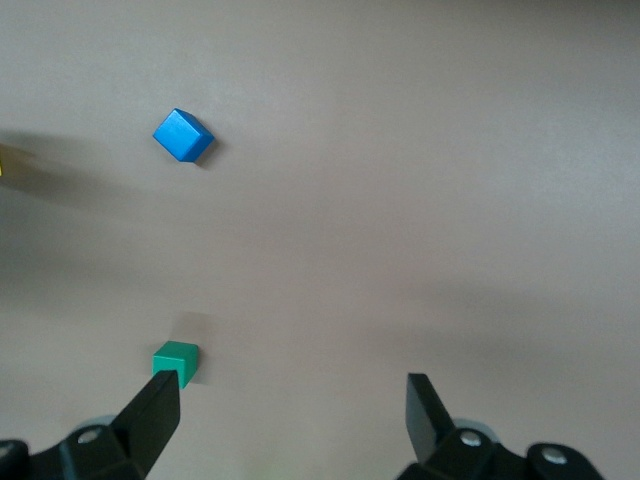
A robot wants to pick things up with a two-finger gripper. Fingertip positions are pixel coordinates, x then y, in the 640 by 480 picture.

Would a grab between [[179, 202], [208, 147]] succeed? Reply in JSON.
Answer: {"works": false, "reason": "finger_hits_object"}

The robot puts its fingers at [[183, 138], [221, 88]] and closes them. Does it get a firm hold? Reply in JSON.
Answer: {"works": false, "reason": "finger_hits_object"}

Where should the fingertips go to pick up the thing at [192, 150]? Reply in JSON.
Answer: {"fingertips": [[185, 169], [190, 103]]}

